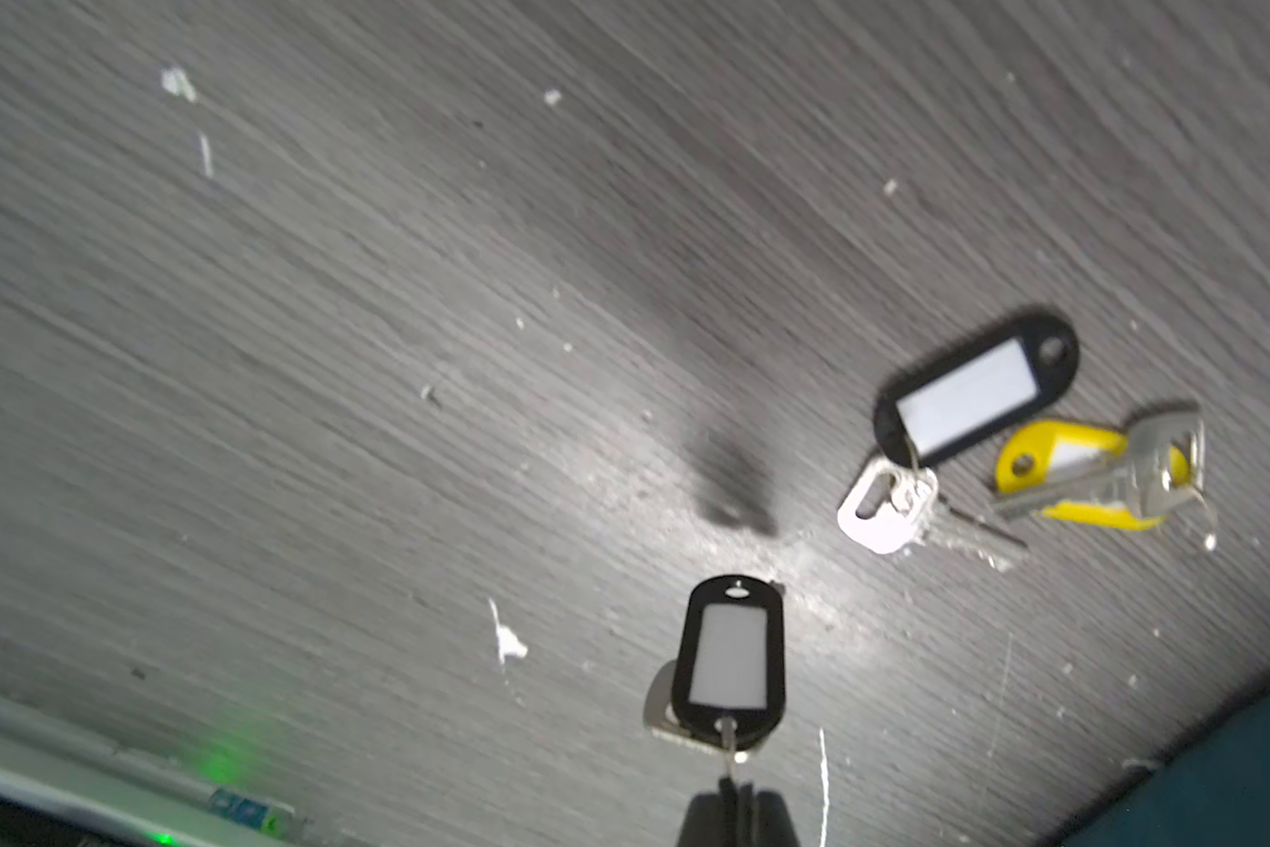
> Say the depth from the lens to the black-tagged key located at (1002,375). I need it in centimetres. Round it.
14 centimetres
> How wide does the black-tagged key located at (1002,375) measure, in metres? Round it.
0.02 metres
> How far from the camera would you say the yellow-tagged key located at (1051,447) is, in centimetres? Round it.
15 centimetres
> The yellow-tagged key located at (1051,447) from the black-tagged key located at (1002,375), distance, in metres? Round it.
0.02 metres
